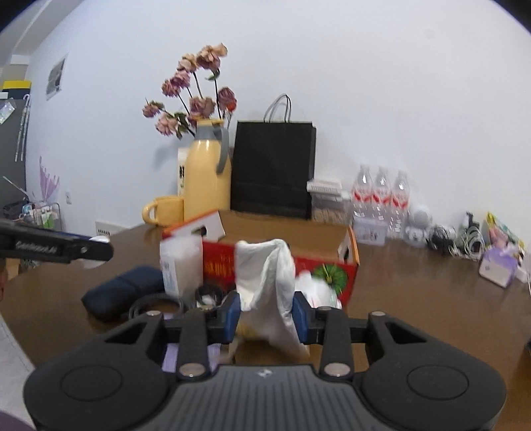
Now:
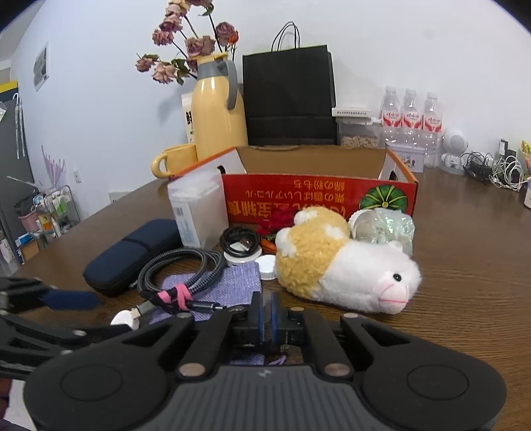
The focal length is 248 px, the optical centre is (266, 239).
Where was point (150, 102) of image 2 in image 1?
[149, 146]
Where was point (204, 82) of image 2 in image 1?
[200, 143]
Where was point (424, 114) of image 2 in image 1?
[393, 191]
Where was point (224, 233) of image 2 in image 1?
[199, 289]
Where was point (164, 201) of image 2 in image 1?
[149, 247]
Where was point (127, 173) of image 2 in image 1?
[116, 207]
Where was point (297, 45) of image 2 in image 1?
[287, 118]
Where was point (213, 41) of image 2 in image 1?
[214, 104]
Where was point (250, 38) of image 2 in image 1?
[247, 103]
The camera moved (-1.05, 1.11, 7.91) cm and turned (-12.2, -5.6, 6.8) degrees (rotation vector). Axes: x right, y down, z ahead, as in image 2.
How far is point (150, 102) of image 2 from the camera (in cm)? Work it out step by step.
In image 1: (149, 146)
Lens distortion: too large to triangulate
Depth by eye ≈ 84.6 cm
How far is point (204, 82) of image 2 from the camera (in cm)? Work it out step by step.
In image 1: (200, 143)
Lens distortion: too large to triangulate
Depth by eye ≈ 50.8 cm
